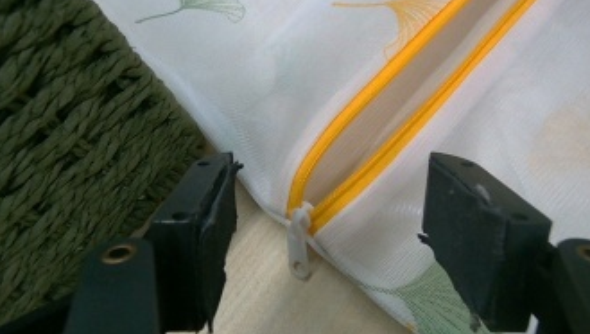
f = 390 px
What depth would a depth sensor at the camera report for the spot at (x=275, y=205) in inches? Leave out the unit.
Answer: 5.7
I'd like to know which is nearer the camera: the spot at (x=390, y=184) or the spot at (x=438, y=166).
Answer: spot at (x=438, y=166)
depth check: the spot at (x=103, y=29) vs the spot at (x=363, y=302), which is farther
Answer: spot at (x=363, y=302)
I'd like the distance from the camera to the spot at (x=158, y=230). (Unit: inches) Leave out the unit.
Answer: 2.8
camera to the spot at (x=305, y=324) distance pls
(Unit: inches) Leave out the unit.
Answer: 5.2
